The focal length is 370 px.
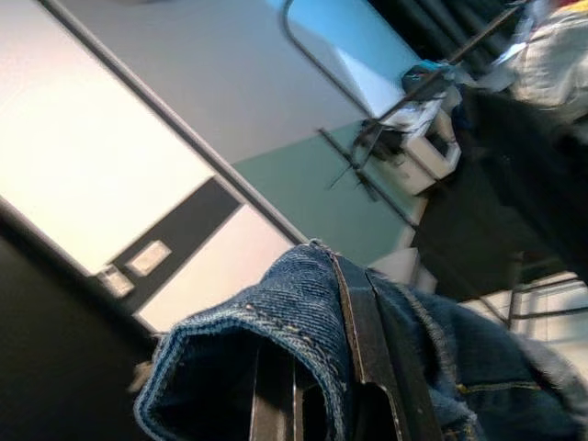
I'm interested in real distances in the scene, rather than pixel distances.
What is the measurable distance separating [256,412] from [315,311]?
0.020 meters

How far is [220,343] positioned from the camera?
0.079 metres

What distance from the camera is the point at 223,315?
7.0cm

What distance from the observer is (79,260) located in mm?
1289

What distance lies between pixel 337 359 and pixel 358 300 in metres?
0.019

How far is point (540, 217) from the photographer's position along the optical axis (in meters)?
0.813

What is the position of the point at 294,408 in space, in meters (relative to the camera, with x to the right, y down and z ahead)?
(0.000, 0.031, 0.061)

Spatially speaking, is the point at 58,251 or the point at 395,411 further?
the point at 58,251

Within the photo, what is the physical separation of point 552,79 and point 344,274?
78.0cm

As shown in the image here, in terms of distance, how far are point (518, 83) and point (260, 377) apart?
0.870 m

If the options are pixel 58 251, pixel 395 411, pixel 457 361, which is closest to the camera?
pixel 395 411

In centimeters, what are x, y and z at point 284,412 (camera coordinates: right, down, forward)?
(-0.1, 3.3, 6.2)

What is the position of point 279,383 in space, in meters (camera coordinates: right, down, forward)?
(-0.002, 0.030, 0.066)

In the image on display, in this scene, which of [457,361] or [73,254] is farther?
[73,254]

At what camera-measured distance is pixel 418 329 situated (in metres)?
0.119

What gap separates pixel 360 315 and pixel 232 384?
0.112 ft

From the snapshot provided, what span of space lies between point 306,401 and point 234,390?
2.8cm

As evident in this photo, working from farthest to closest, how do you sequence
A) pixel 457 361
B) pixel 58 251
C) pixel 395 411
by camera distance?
pixel 58 251 > pixel 457 361 > pixel 395 411

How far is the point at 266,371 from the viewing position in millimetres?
67

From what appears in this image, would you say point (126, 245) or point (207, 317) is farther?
point (126, 245)

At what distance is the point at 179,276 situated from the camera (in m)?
1.413

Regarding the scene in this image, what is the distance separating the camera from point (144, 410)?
7.7cm

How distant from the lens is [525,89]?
2.413 feet
